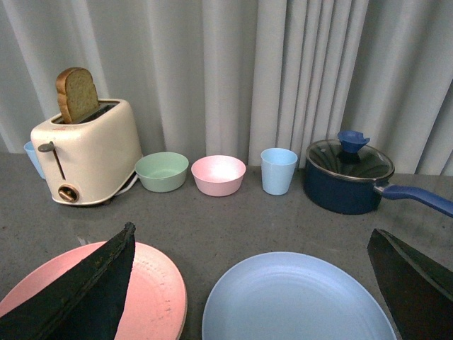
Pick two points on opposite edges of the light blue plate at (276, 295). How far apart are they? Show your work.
Physical size ≈ 21.0 cm
Edges: (209, 296), (371, 296)
Apparent size = 371 - 209 = 162 px
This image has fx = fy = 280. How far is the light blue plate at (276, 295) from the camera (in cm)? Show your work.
Depth = focal length × physical size / apparent size = 280 × 21.0 / 162 = 36.3 cm
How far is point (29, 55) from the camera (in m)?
0.600
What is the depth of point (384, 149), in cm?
67.9
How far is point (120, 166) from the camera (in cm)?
58.7
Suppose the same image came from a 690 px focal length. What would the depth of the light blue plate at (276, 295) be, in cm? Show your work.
Depth = focal length × physical size / apparent size = 690 × 21.0 / 162 = 89.4 cm
